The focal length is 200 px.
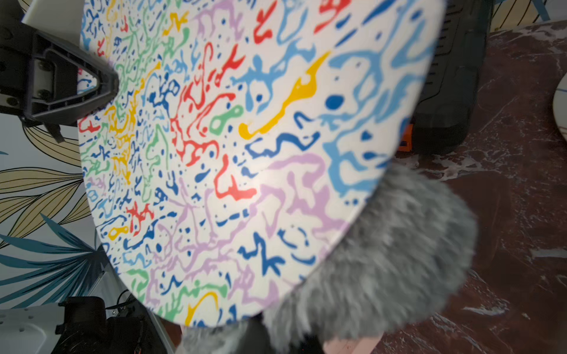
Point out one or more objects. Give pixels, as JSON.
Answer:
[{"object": "grey fluffy cloth", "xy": [383, 254]}]

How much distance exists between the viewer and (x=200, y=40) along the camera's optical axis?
96 mm

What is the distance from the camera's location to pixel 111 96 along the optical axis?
152mm

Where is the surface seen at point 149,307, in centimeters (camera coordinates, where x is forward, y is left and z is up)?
(10.9, 7.0, -6.8)

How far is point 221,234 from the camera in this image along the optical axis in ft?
0.28

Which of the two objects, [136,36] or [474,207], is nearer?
[136,36]

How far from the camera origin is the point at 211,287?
0.280 ft

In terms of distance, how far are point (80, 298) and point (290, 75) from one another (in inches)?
19.87

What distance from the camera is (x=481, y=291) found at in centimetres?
21.6

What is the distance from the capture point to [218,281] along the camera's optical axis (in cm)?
8.4

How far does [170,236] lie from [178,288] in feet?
0.08

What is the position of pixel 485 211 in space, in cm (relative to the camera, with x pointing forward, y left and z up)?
(24.5, -25.5, -4.4)

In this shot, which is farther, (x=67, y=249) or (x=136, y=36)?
(x=67, y=249)

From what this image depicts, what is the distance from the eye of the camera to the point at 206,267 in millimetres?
89

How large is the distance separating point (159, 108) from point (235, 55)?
0.06 meters

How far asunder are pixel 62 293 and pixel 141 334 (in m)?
0.38

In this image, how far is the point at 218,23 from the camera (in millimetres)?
87

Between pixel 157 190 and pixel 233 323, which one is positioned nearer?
pixel 233 323
